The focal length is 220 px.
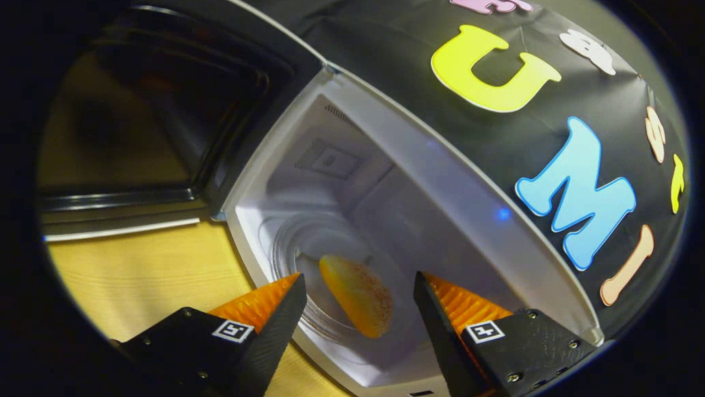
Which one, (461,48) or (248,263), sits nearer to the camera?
(248,263)

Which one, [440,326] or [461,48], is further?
[461,48]

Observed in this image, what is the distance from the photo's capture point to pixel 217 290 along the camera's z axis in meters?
0.178

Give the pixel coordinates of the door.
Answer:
(148, 120)

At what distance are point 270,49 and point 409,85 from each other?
1.680 ft

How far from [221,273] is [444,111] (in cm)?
58.1

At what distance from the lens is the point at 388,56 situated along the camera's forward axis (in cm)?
53.1

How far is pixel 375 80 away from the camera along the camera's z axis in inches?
22.24

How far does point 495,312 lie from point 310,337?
6.62 inches

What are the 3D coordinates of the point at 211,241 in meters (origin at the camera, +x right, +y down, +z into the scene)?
(-0.172, 0.061, 0.224)

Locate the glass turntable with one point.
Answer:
(306, 257)

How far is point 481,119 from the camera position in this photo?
0.433 meters

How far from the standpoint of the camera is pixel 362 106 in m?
0.145

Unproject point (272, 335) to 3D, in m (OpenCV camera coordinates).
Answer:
(-0.038, 0.072, 0.078)

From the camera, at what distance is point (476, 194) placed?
0.098 m

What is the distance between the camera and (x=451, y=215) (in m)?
0.105

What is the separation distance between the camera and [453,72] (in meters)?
0.451

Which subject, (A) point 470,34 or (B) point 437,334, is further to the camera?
(A) point 470,34

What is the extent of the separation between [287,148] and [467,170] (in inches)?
7.03
